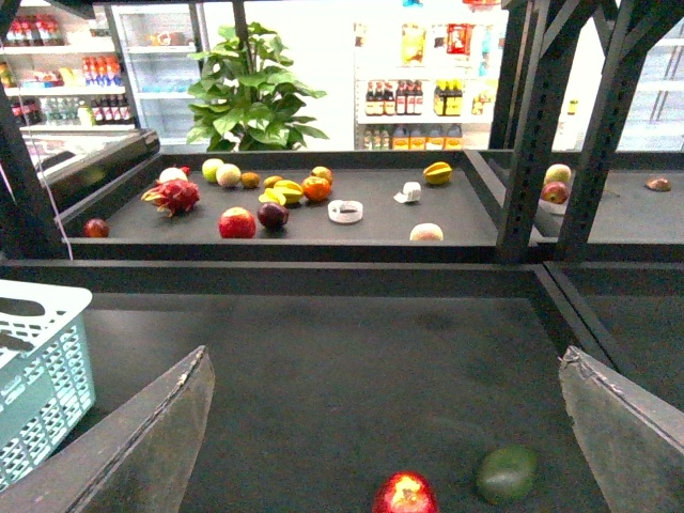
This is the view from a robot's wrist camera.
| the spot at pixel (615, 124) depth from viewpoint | 766 mm. |
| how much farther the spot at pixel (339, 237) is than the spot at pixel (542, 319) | 336 mm. |
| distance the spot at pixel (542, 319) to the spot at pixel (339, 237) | 538 mm. |
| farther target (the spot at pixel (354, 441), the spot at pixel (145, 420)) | The spot at pixel (354, 441). |
